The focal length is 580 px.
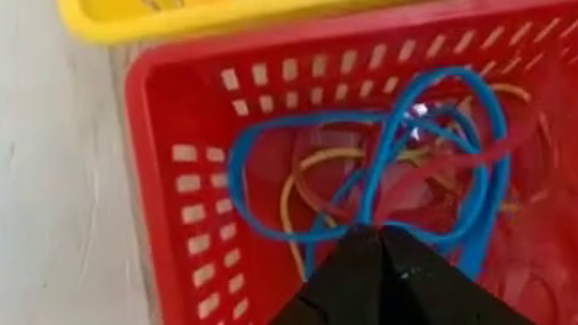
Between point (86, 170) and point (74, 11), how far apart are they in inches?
2.69

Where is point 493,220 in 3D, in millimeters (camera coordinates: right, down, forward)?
(58, 16, 159)

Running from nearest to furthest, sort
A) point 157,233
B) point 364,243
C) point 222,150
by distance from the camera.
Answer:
point 364,243
point 157,233
point 222,150

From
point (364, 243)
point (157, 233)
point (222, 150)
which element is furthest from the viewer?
point (222, 150)

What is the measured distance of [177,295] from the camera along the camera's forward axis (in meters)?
0.116

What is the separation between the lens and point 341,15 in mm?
119

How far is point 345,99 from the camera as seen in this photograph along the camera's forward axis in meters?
0.159

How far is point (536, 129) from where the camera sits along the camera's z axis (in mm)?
170

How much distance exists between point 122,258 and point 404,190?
0.085 meters

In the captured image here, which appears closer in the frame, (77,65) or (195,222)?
(195,222)

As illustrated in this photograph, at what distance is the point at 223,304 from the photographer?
0.458 ft

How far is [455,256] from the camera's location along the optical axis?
0.522 feet

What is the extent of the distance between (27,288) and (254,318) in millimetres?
68

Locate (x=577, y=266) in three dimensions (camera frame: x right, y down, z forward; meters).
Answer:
(0.087, 0.032, 0.170)

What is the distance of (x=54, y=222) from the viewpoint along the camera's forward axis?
0.174 m

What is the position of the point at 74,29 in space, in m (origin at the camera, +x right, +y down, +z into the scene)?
(-0.043, -0.027, 0.117)

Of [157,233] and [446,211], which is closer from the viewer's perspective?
[157,233]

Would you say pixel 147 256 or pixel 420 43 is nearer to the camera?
pixel 420 43

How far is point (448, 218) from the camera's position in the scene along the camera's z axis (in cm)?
16.4

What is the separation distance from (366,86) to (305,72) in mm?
24

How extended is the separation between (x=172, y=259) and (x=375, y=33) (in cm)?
6.2

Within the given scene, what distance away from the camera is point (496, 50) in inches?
5.65

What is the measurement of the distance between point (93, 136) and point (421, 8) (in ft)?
0.346
